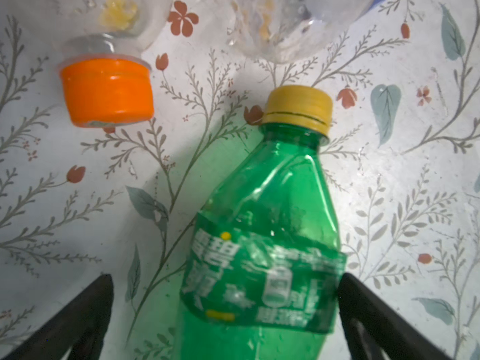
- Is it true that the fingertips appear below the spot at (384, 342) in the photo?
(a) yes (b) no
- (b)
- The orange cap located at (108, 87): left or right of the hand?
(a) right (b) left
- (b)
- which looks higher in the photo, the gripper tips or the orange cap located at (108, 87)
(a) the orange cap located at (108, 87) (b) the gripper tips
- (a)
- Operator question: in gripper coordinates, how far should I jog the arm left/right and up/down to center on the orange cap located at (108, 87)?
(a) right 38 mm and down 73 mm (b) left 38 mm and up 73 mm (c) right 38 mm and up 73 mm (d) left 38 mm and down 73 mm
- (b)
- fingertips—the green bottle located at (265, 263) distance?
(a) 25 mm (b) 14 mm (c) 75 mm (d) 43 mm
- (a)
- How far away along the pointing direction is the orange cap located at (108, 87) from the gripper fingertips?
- 16 mm
